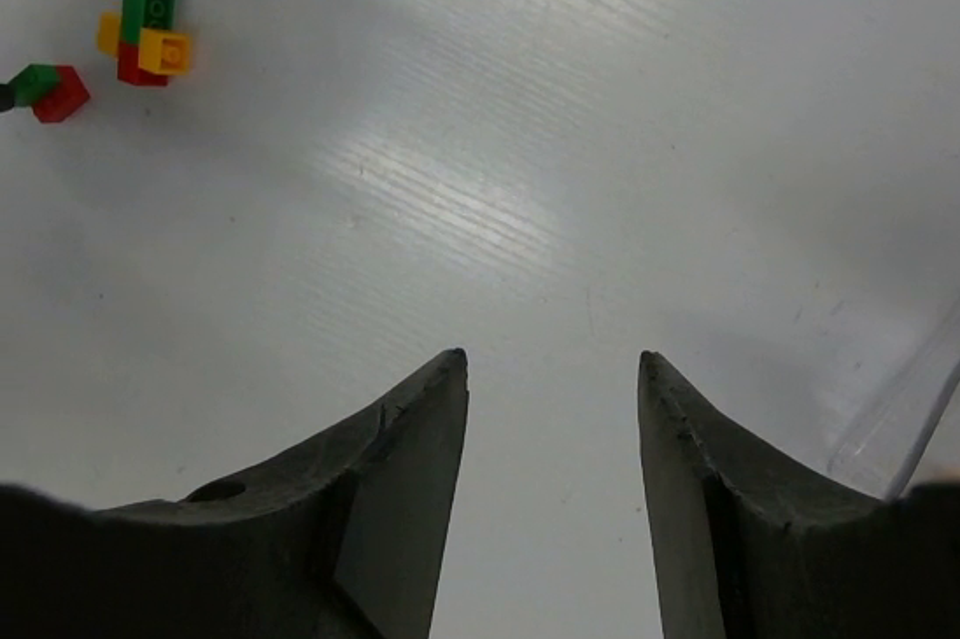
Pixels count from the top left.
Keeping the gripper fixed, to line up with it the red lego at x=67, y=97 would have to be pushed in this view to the right.
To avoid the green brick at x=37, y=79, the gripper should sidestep right.
